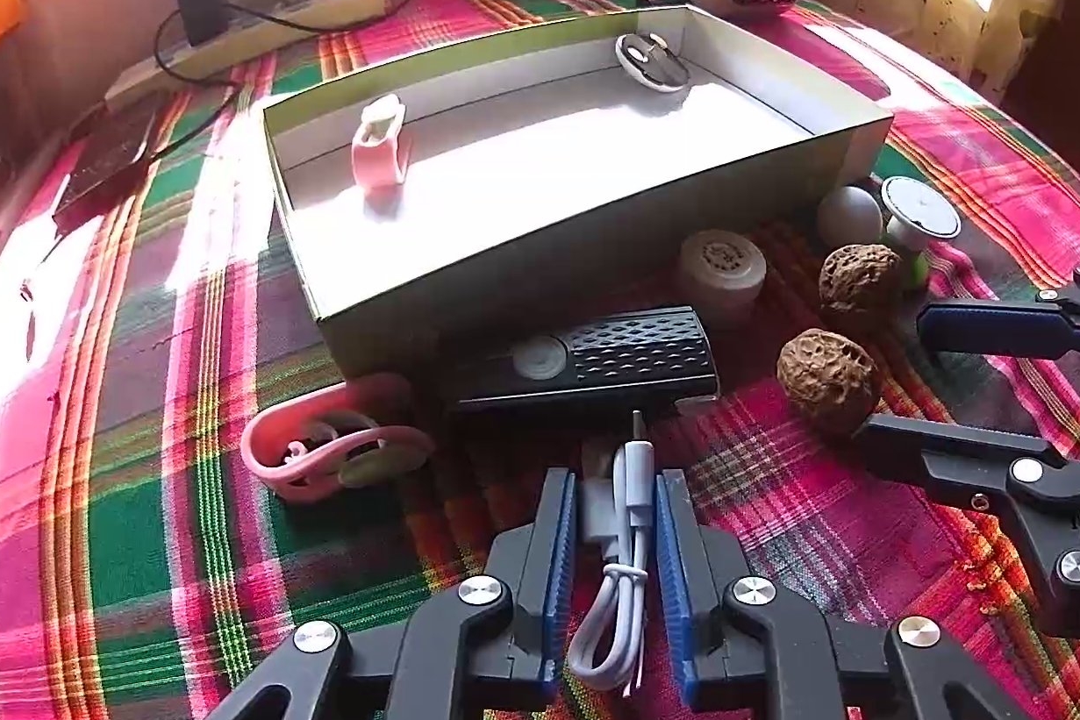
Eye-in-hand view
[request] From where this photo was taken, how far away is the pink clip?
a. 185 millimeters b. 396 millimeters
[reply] a
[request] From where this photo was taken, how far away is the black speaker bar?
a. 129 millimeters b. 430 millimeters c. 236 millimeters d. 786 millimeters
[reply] a
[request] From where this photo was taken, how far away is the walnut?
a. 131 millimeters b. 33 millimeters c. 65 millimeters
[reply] a
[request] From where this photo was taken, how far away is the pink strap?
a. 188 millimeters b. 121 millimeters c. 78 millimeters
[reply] b
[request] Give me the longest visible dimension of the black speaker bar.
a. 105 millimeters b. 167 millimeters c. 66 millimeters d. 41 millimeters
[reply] c
